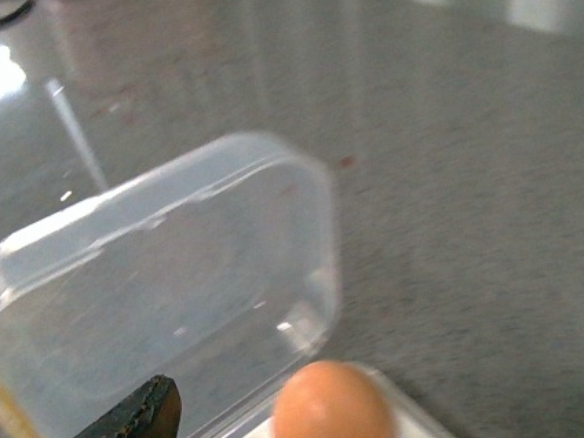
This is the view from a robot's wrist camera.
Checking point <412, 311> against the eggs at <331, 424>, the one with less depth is the eggs at <331, 424>.
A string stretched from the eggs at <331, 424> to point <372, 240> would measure 141 millimeters.
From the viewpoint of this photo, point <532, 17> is 504 millimeters away.
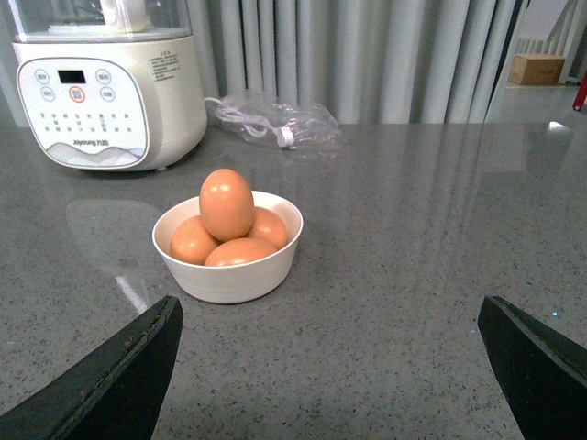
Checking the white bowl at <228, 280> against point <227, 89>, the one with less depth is the white bowl at <228, 280>.
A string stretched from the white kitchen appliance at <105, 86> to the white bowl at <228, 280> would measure 304 millimeters.
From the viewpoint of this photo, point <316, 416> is 203 millimeters away.
